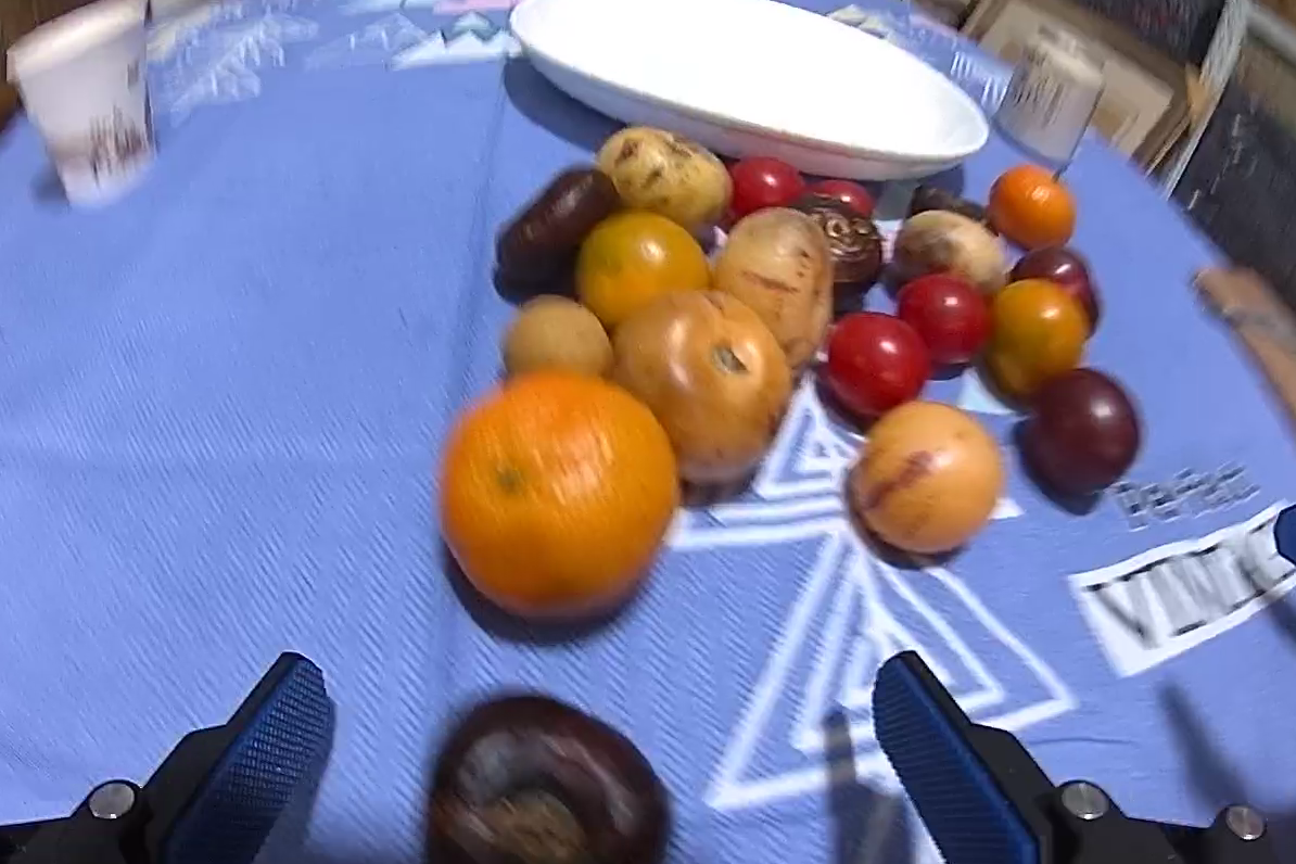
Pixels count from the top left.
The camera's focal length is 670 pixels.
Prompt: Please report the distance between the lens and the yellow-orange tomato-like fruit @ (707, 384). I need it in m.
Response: approx. 0.139 metres

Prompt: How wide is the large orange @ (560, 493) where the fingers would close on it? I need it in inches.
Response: approx. 1.7 inches

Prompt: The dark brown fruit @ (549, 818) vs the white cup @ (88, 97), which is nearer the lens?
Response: the dark brown fruit

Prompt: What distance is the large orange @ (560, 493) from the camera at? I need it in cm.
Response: approx. 11.2 centimetres

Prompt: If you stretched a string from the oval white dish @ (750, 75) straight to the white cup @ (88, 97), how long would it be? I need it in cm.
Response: approx. 34.4 centimetres

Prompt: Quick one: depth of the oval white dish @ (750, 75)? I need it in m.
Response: approx. 0.328 metres

